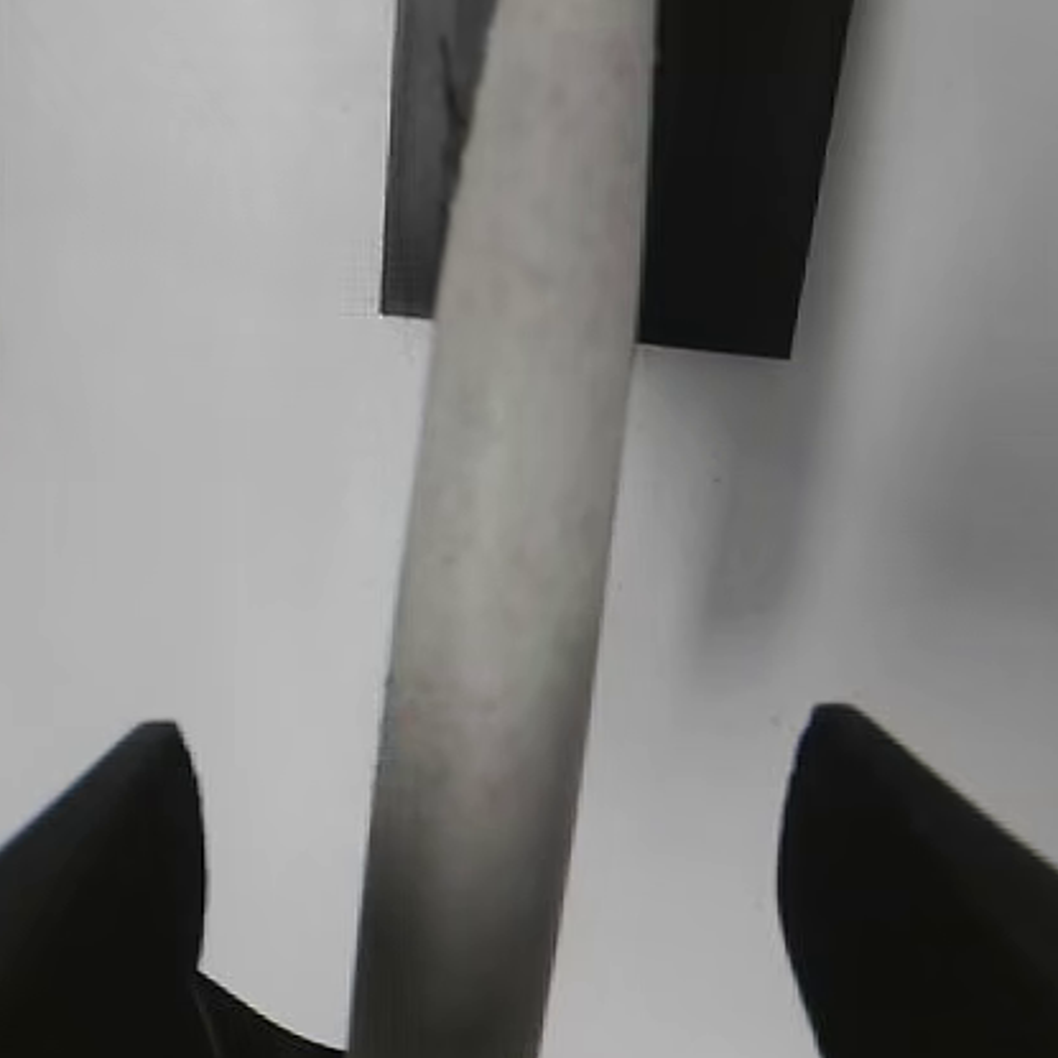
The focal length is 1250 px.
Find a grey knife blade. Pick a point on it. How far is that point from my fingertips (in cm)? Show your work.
Where the fingertips would meet: at (495, 819), depth ≈ 12.1 cm
Grey knife blade: at (503, 633), depth ≈ 10.6 cm
Forward = object depth - fingertip depth = 10.6 - 12.1 = -1.5 cm
Right of the fingertips ≈ 0.1 cm
Down from the fingertips ≈ -1.9 cm
Total distance = √(forward² + right² + down²) = √((-1.5)² + 0.1² + (-1.9)²) = 2.4 cm
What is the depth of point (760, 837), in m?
0.278
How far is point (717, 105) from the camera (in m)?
0.220
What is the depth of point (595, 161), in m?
0.100
